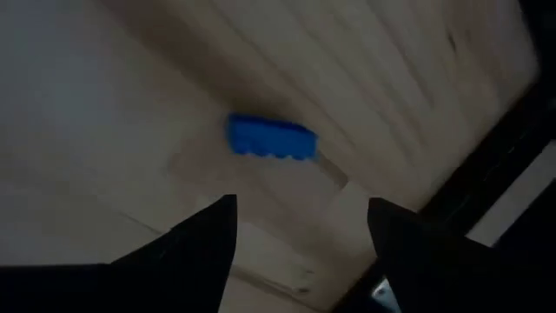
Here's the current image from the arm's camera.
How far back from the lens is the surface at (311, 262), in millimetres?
312 millimetres.
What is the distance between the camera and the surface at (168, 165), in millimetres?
221 millimetres.
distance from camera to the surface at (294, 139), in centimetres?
20.9 centimetres.
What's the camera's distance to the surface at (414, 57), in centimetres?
26.8 centimetres.
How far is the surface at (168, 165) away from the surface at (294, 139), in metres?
0.101 metres.
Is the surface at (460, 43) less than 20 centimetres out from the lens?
No.
